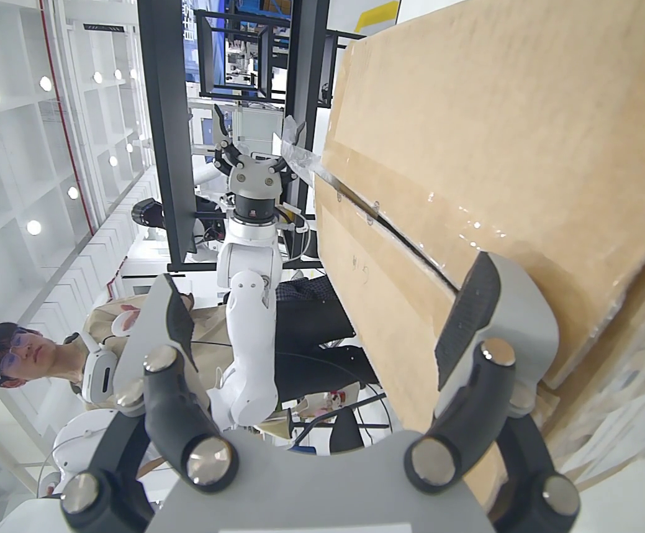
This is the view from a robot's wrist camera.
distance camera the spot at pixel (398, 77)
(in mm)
188
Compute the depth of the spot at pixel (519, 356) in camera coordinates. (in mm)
79
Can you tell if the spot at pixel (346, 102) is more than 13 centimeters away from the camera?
Yes
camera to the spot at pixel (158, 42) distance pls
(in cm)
57.7
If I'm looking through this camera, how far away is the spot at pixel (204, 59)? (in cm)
132.4
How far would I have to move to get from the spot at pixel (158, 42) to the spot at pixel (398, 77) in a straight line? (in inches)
25.5
